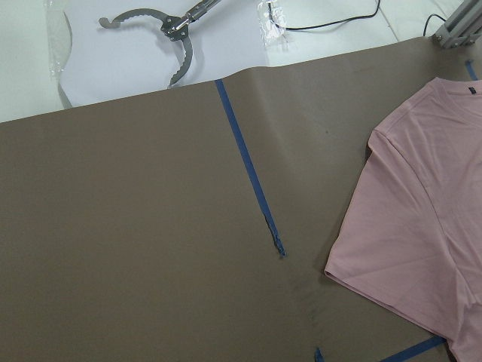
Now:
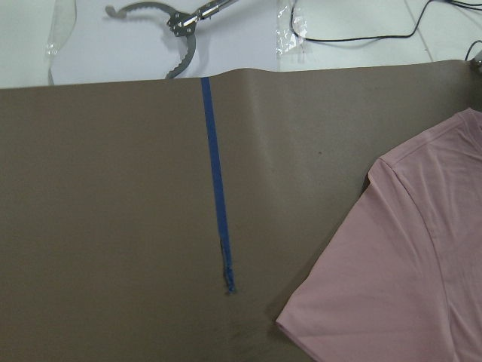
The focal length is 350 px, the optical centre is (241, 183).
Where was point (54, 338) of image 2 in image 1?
[153, 318]
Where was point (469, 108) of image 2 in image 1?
[436, 77]
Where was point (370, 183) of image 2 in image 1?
[371, 151]
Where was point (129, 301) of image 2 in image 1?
[205, 277]
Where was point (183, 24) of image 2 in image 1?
[176, 28]
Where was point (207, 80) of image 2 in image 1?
[221, 82]
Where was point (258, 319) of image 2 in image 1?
[308, 272]
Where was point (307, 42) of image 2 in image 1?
[288, 31]
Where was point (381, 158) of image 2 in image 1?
[376, 129]
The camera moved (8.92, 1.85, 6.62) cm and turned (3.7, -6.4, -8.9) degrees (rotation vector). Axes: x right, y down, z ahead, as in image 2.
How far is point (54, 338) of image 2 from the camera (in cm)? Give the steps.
Same point in image 1: (153, 318)
Lens distortion: small
With the camera's turn undone = (153, 318) rotated by (-3.7, 6.4, 8.9) degrees = (170, 328)
Shift in x = 170 − 54 = 116 px
Pixels from centre = 170 − 241 = -71 px
Depth = (focal length × move right − pixels from centre × move ahead) / shift = (350 × 8.92 − (-71) × 6.62) / 116 = (3122 − (-470.02)) / 116 = 3592.02 / 116 = 31.0 cm
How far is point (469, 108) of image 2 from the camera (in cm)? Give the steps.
Same point in image 1: (436, 77)
Lens distortion: small
With the camera's turn undone = (436, 77) rotated by (-3.7, 6.4, 8.9) degrees = (501, 130)
Shift in x = 501 − 469 = 32 px
Pixels from centre = 501 − 241 = 260 px
Depth = (focal length × move right − pixels from centre × move ahead) / shift = (350 × 8.92 − 260 × 6.62) / 32 = (3122 − 1721.2) / 32 = 1400.8 / 32 = 43.8 cm
